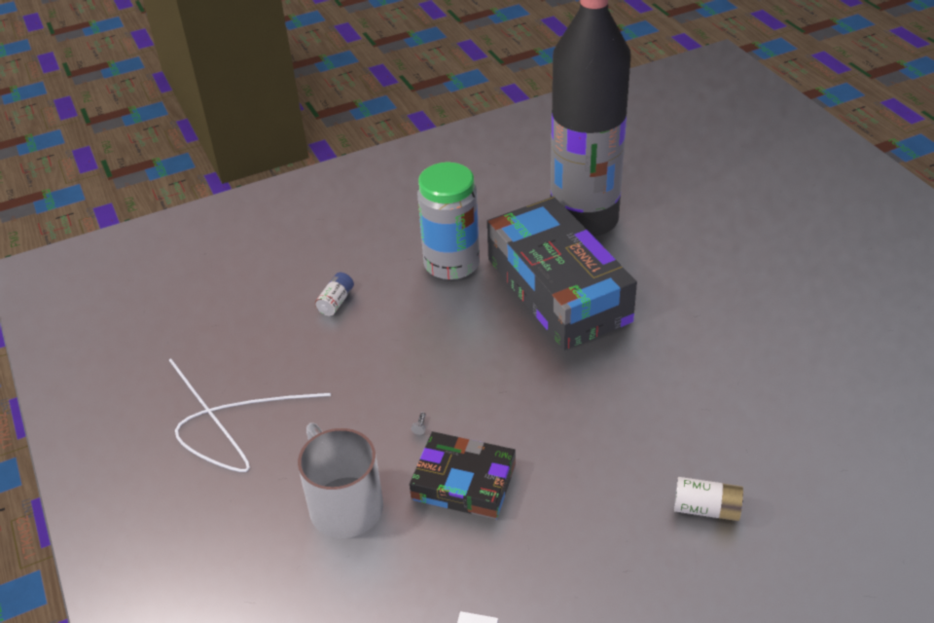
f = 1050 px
The jar at column 449, row 220 sits deeper in the scene than the battery at column 708, row 498, by 0.7 ft.
Straight-line distance, the battery at column 708, row 498 to the mug at column 339, row 468: 1.2 ft.
Of the mug at column 339, row 468 and point column 439, row 156, the one with the larger depth is point column 439, row 156.
Depth comparison of point column 600, row 328 and point column 776, row 57: the farther is point column 776, row 57.
The range offset of point column 57, row 155 beyond point column 591, row 77 is 6.2 ft.
From the lens, point column 546, row 177 is about 4.6 ft away.
The distance from the camera to point column 10, row 507 is 7.0 ft.
